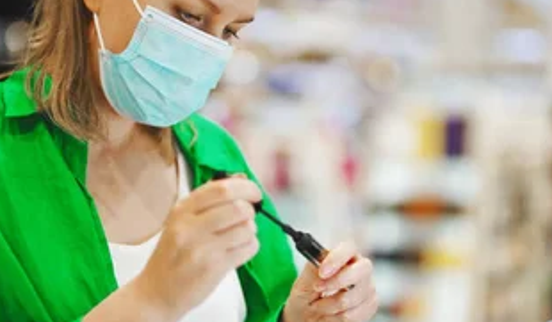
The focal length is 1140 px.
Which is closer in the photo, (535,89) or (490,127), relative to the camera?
(490,127)

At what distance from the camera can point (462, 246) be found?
6.25 metres

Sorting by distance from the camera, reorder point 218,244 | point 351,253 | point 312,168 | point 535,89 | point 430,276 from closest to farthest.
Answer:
1. point 218,244
2. point 351,253
3. point 312,168
4. point 430,276
5. point 535,89

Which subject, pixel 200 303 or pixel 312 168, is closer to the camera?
pixel 200 303

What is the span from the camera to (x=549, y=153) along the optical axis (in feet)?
26.2

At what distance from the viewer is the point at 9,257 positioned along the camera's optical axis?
102 centimetres

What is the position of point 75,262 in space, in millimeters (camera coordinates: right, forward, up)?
(-186, 1060, -94)

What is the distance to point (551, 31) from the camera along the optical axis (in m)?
12.6

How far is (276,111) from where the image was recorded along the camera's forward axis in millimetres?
5610

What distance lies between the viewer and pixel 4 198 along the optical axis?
1.04 m

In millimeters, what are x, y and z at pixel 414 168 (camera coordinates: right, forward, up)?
(775, 6381, -40)

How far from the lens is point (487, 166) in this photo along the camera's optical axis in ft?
21.1

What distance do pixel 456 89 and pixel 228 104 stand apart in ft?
17.1

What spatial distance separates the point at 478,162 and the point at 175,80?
543cm

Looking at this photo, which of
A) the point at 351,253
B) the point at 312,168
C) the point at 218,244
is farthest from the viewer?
the point at 312,168

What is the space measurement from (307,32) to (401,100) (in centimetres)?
110

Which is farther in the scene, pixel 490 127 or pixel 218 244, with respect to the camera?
pixel 490 127

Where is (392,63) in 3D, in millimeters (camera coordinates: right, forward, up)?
(947, 9237, 795)

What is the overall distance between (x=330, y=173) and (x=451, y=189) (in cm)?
186

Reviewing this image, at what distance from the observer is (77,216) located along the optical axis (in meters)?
1.06

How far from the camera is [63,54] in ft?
3.53

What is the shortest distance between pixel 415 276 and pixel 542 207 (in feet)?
5.34

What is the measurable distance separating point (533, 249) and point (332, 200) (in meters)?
3.66
